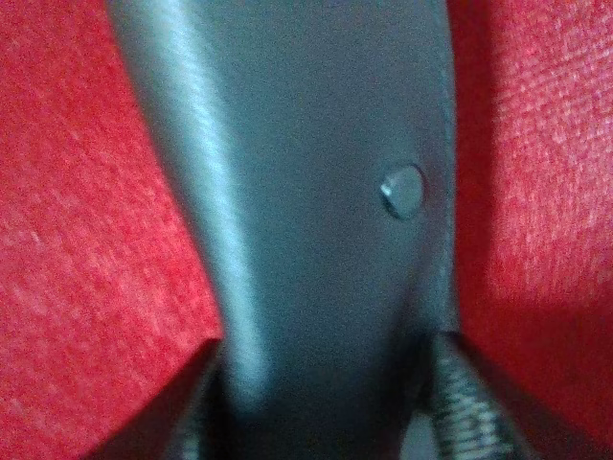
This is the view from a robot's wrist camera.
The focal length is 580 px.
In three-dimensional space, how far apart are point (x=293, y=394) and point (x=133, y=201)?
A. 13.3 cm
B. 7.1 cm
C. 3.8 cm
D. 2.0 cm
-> B.
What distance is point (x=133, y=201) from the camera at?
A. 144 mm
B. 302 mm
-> A.
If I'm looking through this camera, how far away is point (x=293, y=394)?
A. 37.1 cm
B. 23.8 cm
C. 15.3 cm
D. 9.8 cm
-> D.
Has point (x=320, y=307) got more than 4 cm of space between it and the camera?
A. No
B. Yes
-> B.
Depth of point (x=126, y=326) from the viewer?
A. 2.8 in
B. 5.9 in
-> B.
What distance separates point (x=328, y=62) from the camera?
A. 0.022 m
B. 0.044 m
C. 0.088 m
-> C.
